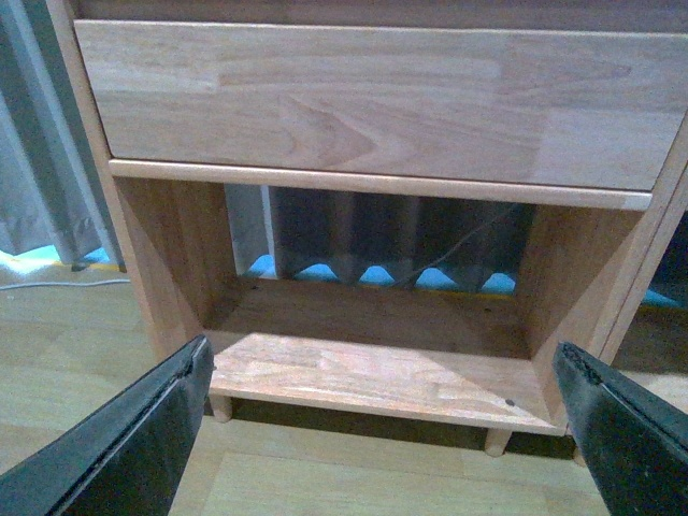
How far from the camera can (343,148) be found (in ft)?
1.349

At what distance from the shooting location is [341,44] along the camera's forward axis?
36.0 centimetres

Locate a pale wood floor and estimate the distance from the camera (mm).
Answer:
(65,343), 1001 mm

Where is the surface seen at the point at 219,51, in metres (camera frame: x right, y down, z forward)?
(-0.109, -0.188, 0.376)

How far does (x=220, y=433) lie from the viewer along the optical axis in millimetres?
720

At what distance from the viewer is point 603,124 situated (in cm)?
36.5

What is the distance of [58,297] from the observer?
44.78 inches

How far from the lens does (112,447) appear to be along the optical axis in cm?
6.6

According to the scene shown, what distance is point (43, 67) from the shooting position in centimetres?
80.3

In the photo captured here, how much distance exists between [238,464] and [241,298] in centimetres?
30.0

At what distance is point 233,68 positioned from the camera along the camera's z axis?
1.255ft

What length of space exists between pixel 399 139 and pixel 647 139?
0.213 meters

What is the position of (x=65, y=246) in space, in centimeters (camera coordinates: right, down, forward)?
(-69.2, -4.3, 105.8)

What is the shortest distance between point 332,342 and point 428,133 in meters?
0.438

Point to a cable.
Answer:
(42,284)

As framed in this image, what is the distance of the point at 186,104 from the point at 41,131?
2.451ft

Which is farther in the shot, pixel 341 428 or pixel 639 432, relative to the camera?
pixel 341 428

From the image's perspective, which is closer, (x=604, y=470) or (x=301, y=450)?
(x=604, y=470)

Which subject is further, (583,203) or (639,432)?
(583,203)
